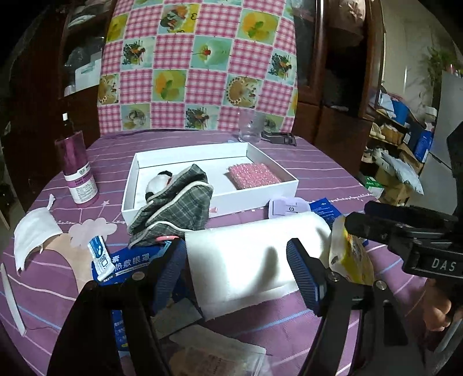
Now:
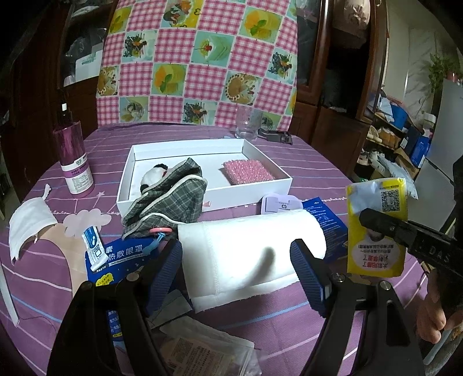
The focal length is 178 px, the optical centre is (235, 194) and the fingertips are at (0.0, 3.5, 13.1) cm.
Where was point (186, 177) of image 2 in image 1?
[192, 183]
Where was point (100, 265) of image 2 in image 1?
[106, 274]
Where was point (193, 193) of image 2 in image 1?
[199, 200]
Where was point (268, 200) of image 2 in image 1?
[275, 203]
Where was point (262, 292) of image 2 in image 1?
[272, 298]
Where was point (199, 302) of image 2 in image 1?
[209, 310]
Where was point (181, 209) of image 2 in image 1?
[187, 216]
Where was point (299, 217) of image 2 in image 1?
[307, 219]
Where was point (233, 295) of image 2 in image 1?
[243, 301]
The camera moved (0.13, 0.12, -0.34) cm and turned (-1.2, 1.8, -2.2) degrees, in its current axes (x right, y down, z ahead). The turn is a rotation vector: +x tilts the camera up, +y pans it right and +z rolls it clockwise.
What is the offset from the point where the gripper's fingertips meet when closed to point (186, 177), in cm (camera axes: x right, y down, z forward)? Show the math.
Match in image 1: (192, 183)
Lens distortion: small
Without the rotation = (192, 183) rotated by (1.2, -1.8, 2.2) degrees = (186, 177)
Parallax in x = 186 - 186 = 0 px, too small to triangulate
Depth ≈ 14.5 cm
Right of the camera = (x - centre x) * depth / focal length = (186 - 235) * 14.5 / 178 = -4.0 cm
Down from the camera = (y - centre y) * depth / focal length = (177 - 194) * 14.5 / 178 = -1.4 cm
From the fingertips = (right, down, depth) - fingertips = (-4.0, -1.4, 14.5) - (0.0, 3.5, 13.1) = (-4.0, -4.9, 1.4) cm
Between the fingers? no
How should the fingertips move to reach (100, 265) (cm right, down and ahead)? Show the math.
Match in image 1: (106, 274)
Lens distortion: too large to triangulate
Depth ≈ 14.2 cm
Right of the camera ≈ -14.9 cm
Down from the camera ≈ 7.8 cm
From the fingertips = (right, down, depth) - fingertips = (-14.9, 7.8, 14.2) - (0.0, 3.5, 13.1) = (-14.9, 4.3, 1.1) cm
Between the fingers? no
